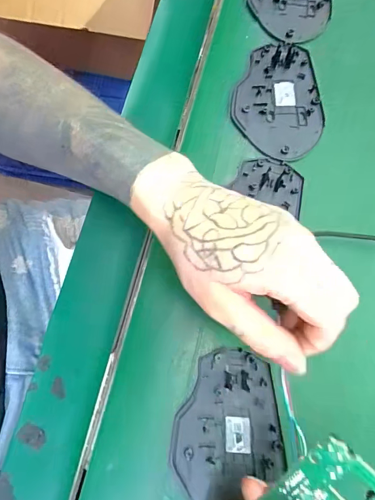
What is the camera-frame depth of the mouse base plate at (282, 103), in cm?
33.1
